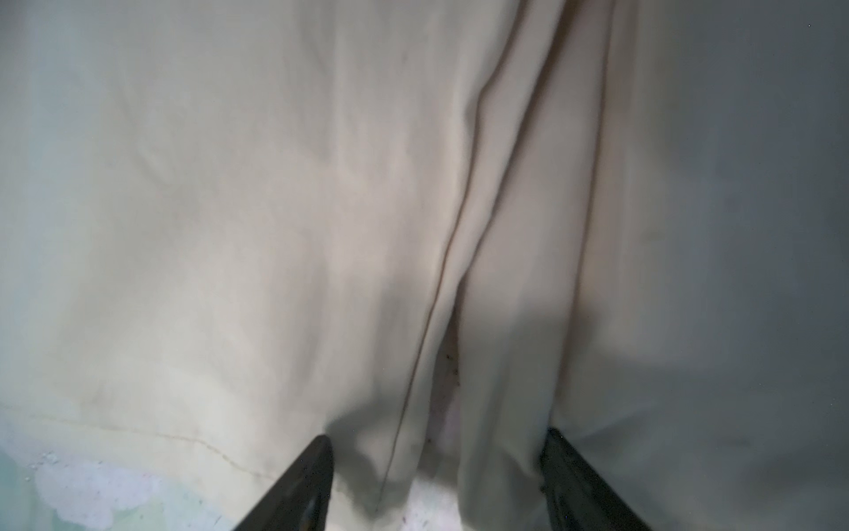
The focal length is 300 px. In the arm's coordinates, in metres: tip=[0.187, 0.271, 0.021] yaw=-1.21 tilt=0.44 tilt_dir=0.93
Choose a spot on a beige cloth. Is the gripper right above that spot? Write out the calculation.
Beige cloth: at (275, 230)
Spot straight below the gripper: (428, 440)
Offset right in the picture ≈ -0.044 m
Offset up in the picture ≈ 0.062 m
Picture right, in the arm's axes = (cos(yaw), sin(yaw)) = (cos(-1.21), sin(-1.21)) = (0.353, -0.936)
Picture up, in the arm's axes = (-sin(yaw), cos(yaw)) = (0.936, 0.353)
Move = offset right × picture right + offset up × picture up = -0.044 × (0.353, -0.936) + 0.062 × (0.936, 0.353) = (0.043, 0.063) m
Target = tip + move = (0.187, 0.271) + (0.043, 0.063) = (0.230, 0.334) m
Length of the move = √(0.043² + 0.063²) = 0.076 m
Lined up (within 0.02 m)? 0.076 ≥ 0.02, so no
